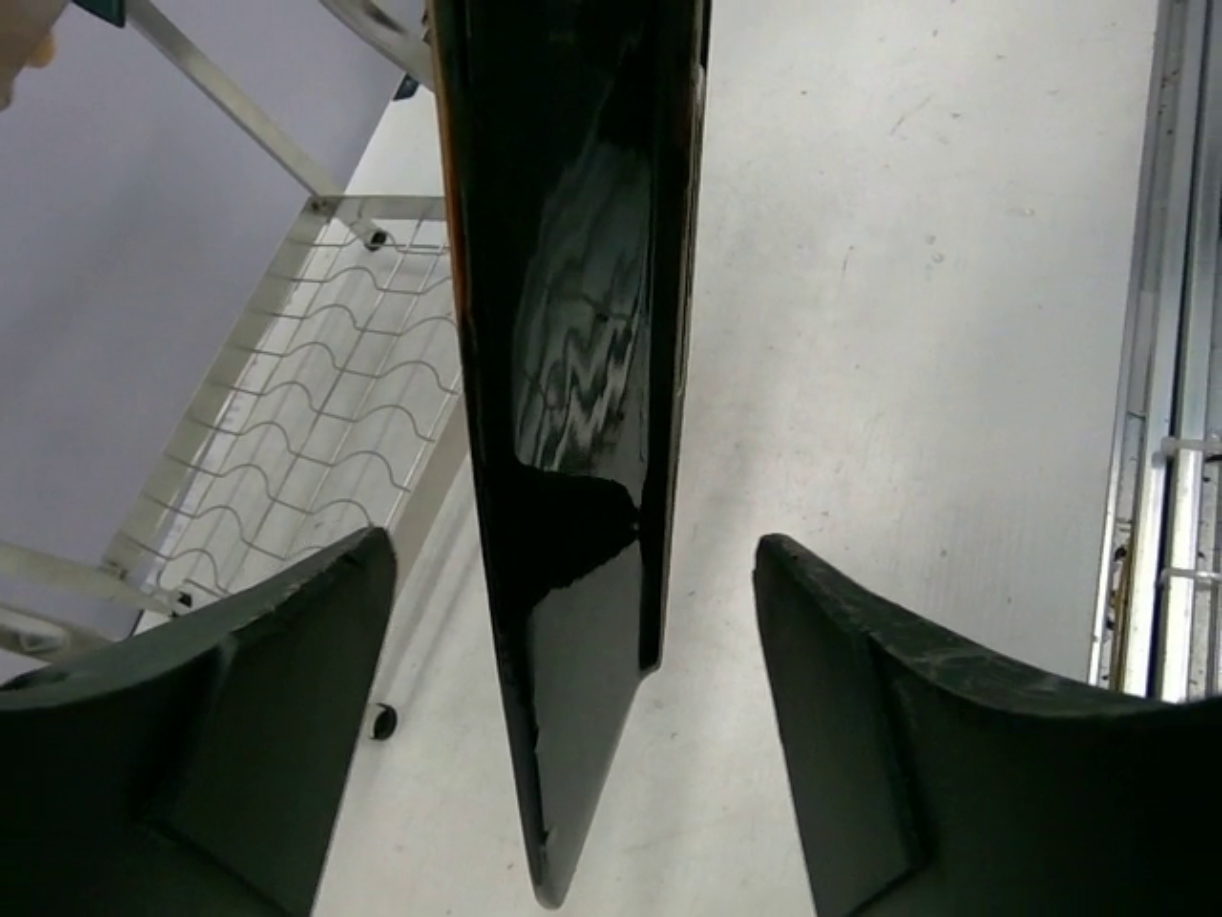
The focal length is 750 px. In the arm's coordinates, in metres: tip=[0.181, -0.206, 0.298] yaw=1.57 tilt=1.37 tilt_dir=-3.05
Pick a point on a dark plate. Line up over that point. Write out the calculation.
Dark plate: pixel (569, 104)
Where the gripper would land: (826, 731)
Error right in the image ≈ 0.042 m, after correcting for the viewing angle (in raw pixels, the point is left of the landing spot)
Error up in the image ≈ 0.011 m
Image right, in the arm's axes = (cos(yaw), sin(yaw)) = (cos(1.57), sin(1.57)) = (0.001, 1.000)
Image up, in the arm's axes = (-sin(yaw), cos(yaw)) = (-1.000, 0.001)
Move = error right × image right + error up × image up = 0.042 × (0.001, 1.000) + 0.011 × (-1.000, 0.001) = (-0.011, 0.042) m
New position = tip + move = (0.181, -0.206) + (-0.011, 0.042) = (0.170, -0.164) m
Distance to move = √((-0.011)² + 0.042²) = 0.043 m
Already lined up (within 0.02 m)? 0.043 ≥ 0.02, so no
